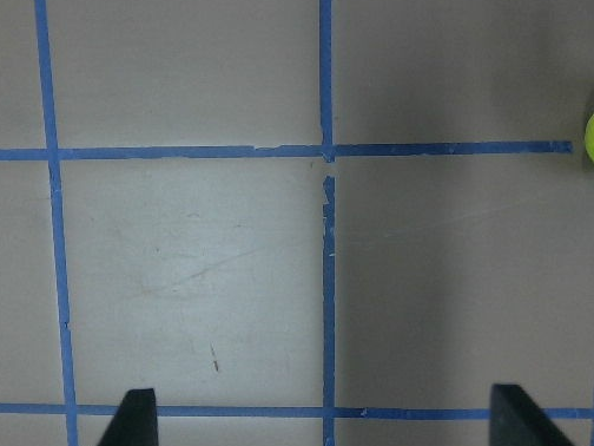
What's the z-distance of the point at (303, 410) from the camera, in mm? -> around 509 millimeters
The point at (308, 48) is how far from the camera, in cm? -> around 45.0 centimeters
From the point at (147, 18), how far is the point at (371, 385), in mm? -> around 375 millimeters
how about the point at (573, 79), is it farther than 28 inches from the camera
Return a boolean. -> false
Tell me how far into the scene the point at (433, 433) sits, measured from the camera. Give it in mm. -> around 511 millimeters
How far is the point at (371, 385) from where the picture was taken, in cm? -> around 50.3 centimeters
